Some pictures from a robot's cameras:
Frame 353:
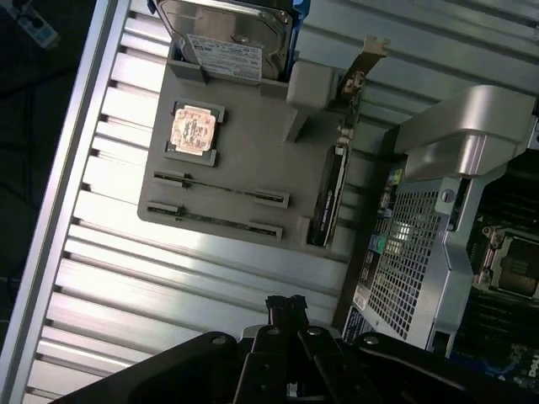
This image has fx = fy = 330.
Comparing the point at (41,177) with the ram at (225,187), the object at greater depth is the point at (41,177).
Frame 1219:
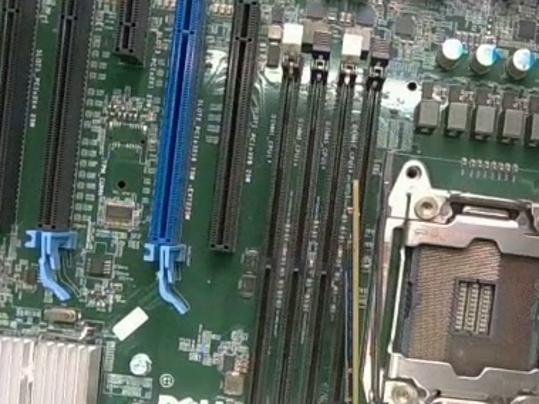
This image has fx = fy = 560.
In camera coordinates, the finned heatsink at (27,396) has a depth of two hundred seven millimetres.
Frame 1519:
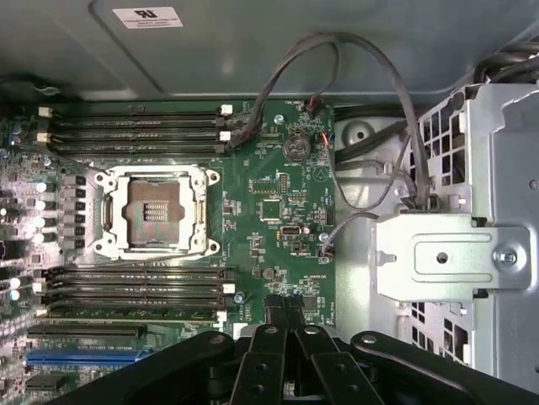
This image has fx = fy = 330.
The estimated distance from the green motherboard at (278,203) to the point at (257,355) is one hundred eighty-three millimetres.
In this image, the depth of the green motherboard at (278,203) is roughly two hundred sixty-seven millimetres.
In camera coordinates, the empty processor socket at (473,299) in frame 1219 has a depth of two hundred millimetres.
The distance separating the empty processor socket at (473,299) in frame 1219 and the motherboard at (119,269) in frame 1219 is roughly one hundred thirty-two millimetres.
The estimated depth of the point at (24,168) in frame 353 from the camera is one thousand one hundred sixty-seven millimetres.
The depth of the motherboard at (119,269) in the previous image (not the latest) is two hundred fourteen millimetres.
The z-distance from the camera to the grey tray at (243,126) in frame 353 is three hundred sixty millimetres.
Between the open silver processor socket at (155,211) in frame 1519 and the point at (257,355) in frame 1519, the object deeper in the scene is the open silver processor socket at (155,211) in frame 1519.
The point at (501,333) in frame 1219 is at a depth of one hundred ninety-nine millimetres.
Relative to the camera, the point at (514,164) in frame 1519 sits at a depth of one hundred eighty-six millimetres.
